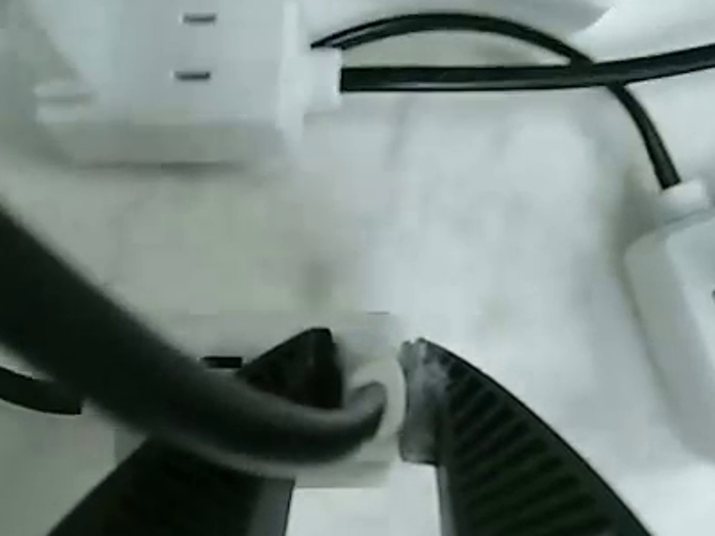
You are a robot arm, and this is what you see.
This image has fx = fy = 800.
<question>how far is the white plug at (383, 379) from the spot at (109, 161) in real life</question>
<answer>Roughly 7.4 cm in a straight line.</answer>
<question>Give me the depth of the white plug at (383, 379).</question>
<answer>Looks like 12.5 cm.</answer>
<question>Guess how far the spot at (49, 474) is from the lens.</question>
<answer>Around 16.1 cm.</answer>
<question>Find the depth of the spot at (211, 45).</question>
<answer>14.6 cm from the camera.</answer>
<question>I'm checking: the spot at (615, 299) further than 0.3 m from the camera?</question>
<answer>No.</answer>
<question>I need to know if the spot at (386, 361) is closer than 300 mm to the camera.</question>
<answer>Yes.</answer>
